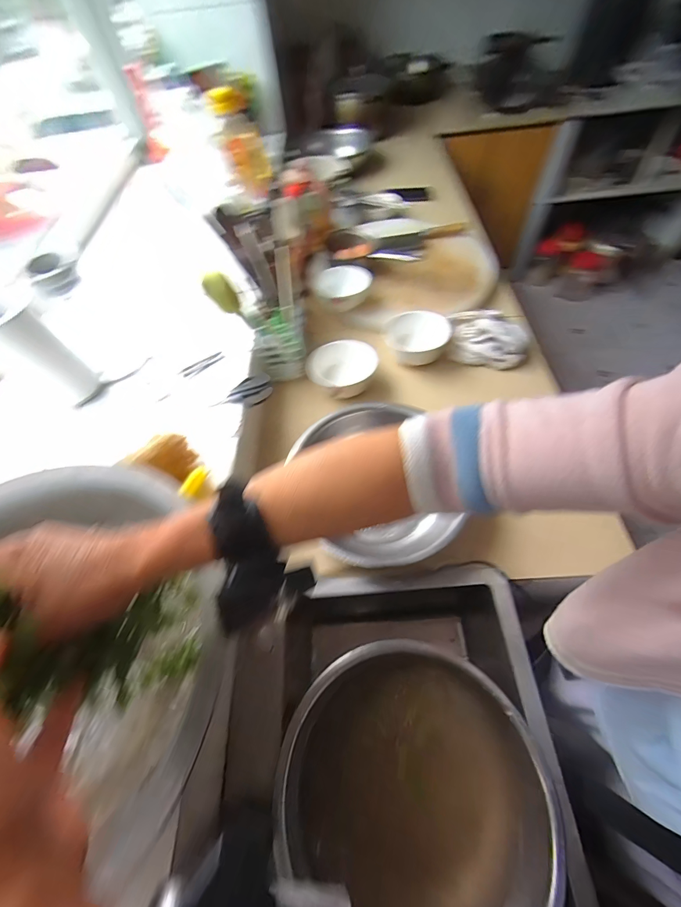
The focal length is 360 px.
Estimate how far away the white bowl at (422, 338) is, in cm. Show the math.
Edges: (385, 335), (452, 335)
True size ≈ 14.2 cm
Apparent size = 452 - 385 = 67 px
Depth = focal length * true size / apparent size = 360 * 14.2 / 67 = 76.3 cm
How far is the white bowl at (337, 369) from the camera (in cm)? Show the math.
Edges: (305, 366), (378, 366)
True size ≈ 14.8 cm
Apparent size = 378 - 305 = 73 px
Depth = focal length * true size / apparent size = 360 * 14.8 / 73 = 73.0 cm
